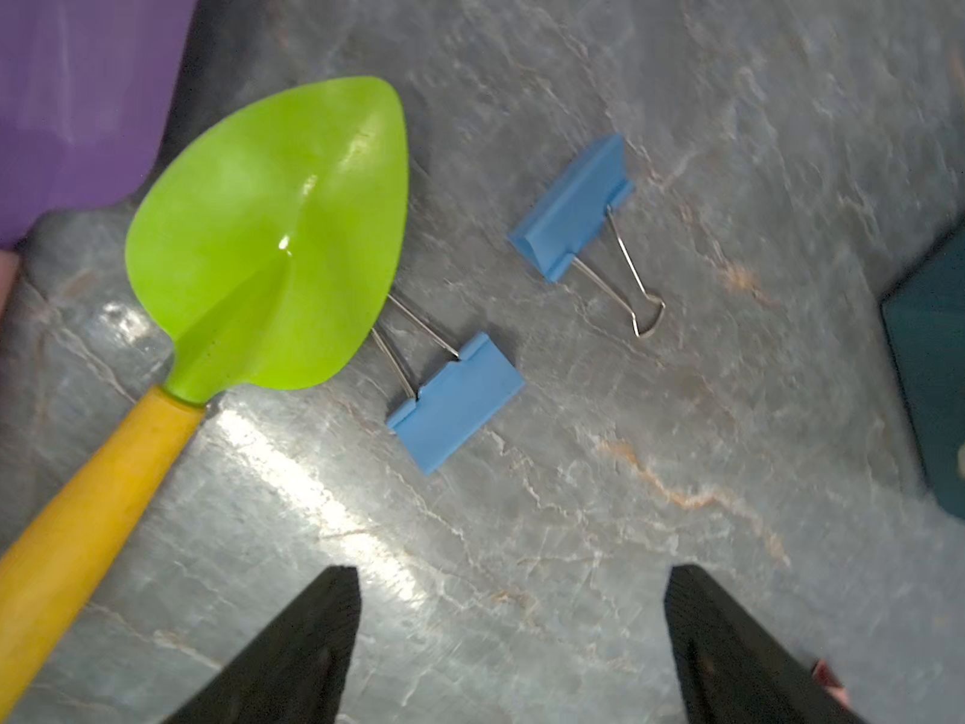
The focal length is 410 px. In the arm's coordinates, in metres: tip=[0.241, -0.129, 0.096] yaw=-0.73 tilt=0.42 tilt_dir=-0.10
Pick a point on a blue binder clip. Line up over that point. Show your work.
Blue binder clip: at (567, 219)
Spot straight below the gripper: (447, 461)
Error right in the picture ≈ 0.049 m
Error up in the picture ≈ 0.084 m
Picture right, in the arm's axes = (cos(yaw), sin(yaw)) = (cos(-0.73), sin(-0.73)) = (0.745, -0.667)
Picture up, in the arm's axes = (-sin(yaw), cos(yaw)) = (0.667, 0.745)
Move = error right × picture right + error up × picture up = 0.049 × (0.745, -0.667) + 0.084 × (0.667, 0.745) = (0.093, 0.030) m
Goal = tip + move = (0.241, -0.129) + (0.093, 0.030) = (0.334, -0.099) m
Distance to move = √(0.093² + 0.030²) = 0.098 m
Already lined up (within 0.02 m)? 0.098 ≥ 0.02, so no
